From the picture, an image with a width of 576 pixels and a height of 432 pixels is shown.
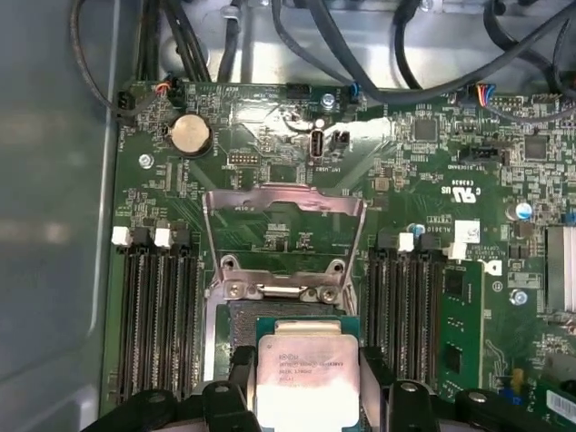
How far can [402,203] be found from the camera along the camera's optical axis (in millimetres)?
187

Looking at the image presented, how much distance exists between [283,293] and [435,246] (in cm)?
7.6

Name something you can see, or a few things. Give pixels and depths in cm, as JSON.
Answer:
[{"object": "cpu cover", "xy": [283, 200], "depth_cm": 18.7}, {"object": "coin battery", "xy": [190, 134], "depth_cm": 18.4}]

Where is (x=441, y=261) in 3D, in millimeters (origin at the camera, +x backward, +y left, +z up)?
(-175, -75, -22)

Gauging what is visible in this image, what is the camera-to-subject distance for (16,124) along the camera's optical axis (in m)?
0.122

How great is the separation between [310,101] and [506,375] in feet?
0.567

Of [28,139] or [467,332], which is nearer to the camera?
[28,139]

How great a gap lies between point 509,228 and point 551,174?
0.036m

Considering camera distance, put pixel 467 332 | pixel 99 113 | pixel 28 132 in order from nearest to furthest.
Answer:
1. pixel 28 132
2. pixel 467 332
3. pixel 99 113

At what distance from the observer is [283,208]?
0.613 feet

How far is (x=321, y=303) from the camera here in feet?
0.589

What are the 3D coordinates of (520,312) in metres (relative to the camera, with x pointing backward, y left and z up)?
(-0.182, -0.118, -0.049)

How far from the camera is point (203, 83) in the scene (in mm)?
192

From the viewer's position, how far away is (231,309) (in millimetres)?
179

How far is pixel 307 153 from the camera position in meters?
0.189

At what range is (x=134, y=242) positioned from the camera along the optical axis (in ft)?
0.563

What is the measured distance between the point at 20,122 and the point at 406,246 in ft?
0.528

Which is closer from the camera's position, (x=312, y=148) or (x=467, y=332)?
(x=467, y=332)
